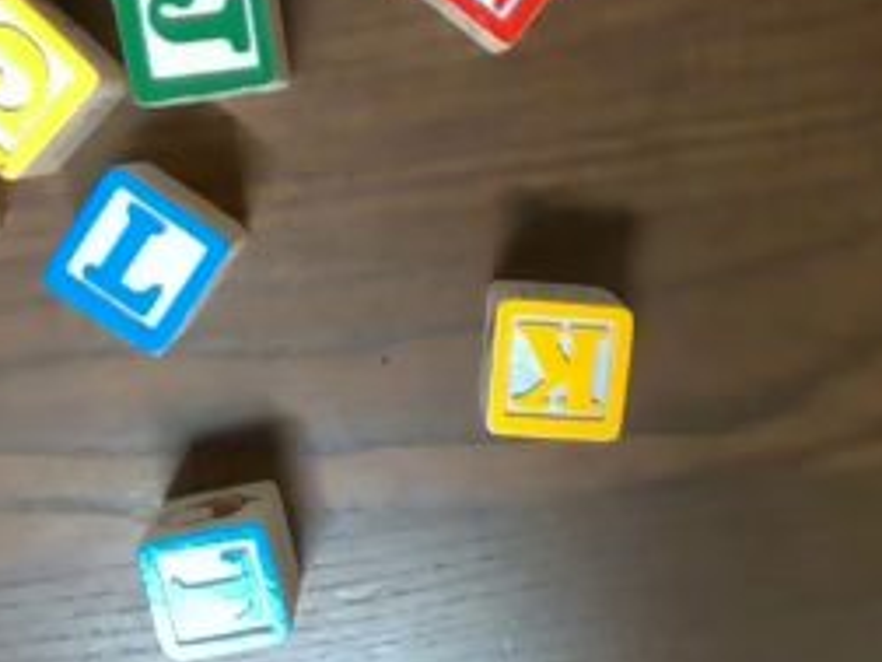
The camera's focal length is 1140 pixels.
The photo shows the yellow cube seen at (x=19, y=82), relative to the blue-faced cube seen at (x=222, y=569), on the left.
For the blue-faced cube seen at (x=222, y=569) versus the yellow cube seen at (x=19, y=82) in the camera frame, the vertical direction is down.
